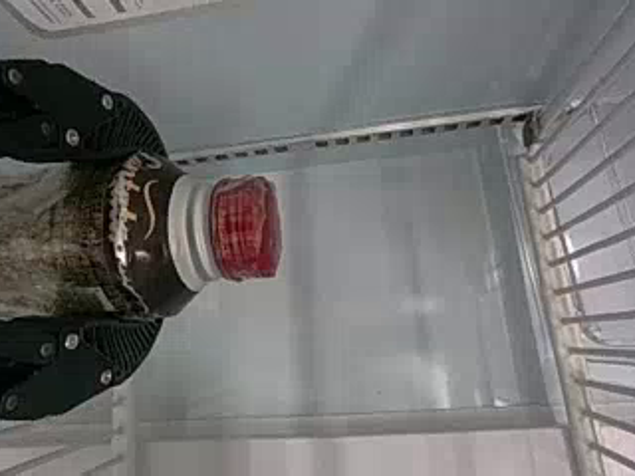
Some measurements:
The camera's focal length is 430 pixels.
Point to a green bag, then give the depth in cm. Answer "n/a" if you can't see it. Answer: n/a
